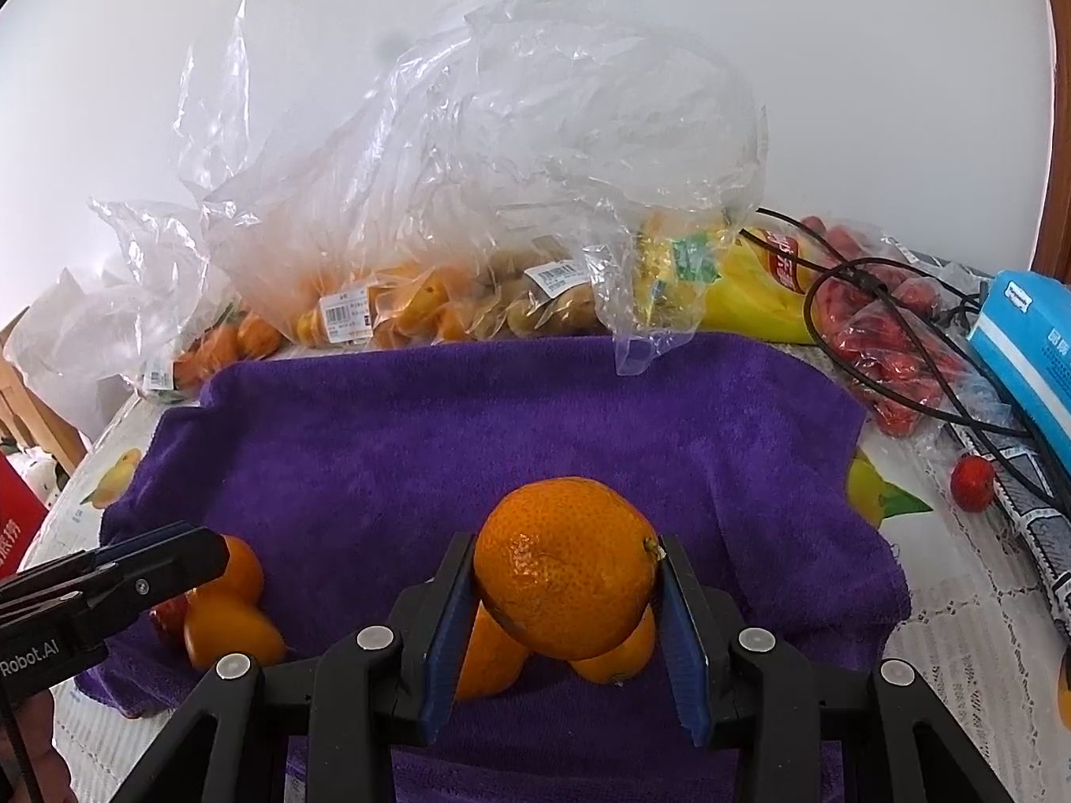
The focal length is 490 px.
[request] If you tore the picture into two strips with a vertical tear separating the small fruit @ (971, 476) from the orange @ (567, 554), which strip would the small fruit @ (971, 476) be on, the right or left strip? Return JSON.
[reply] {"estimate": "right"}
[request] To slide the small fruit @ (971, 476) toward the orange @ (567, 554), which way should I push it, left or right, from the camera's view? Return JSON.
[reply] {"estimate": "left"}
